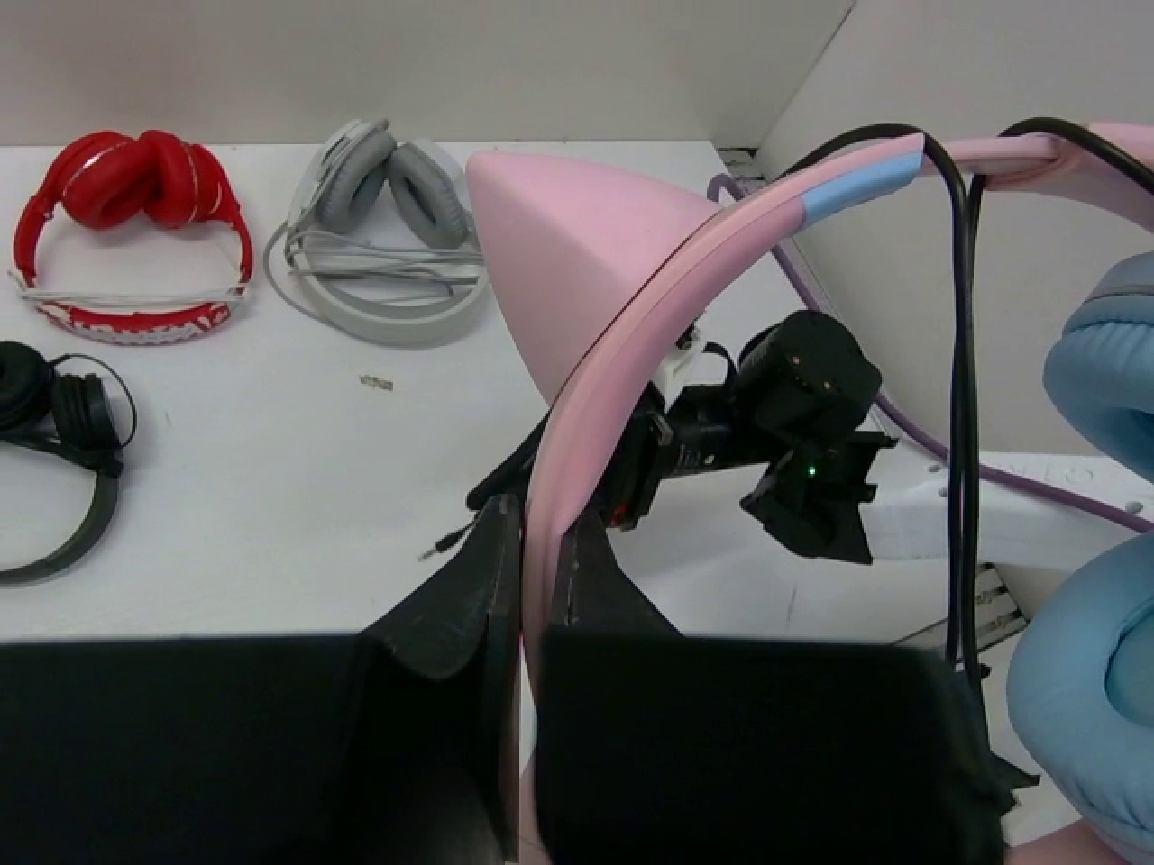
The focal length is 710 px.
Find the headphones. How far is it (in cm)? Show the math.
Location: (110, 175)
Edges: (134, 139), (134, 343)
Span in the image = 343 − 139 = 204 px
Physical span ≈ 17.4 cm
Depth = focal length × physical span ÷ span in the image = 710 × 17.4 ÷ 204 = 60.6 cm
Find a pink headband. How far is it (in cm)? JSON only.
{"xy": [606, 260], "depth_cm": 12.2}
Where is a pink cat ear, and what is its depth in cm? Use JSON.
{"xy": [574, 235], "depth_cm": 12.5}
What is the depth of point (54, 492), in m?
0.53
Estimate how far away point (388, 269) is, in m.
0.69
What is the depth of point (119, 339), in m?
0.59
